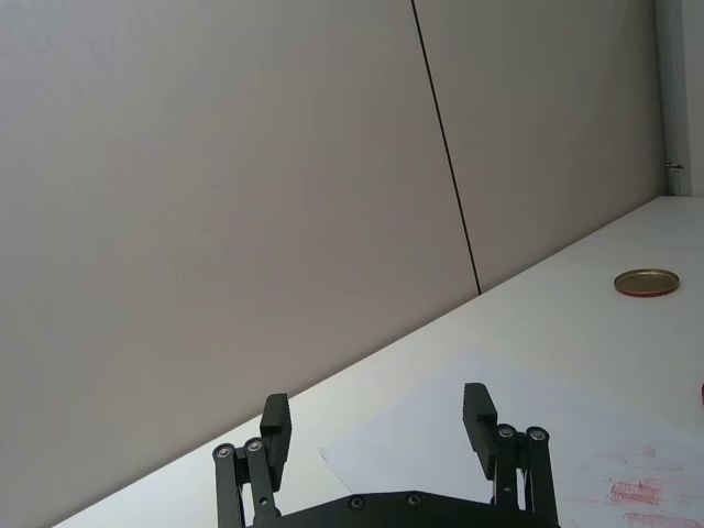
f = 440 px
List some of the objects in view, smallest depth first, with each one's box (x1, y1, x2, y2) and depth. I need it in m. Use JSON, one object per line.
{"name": "white paper sheet", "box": [321, 361, 704, 528], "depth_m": 0.297}
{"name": "gold jar lid", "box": [614, 268, 680, 297], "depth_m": 0.514}

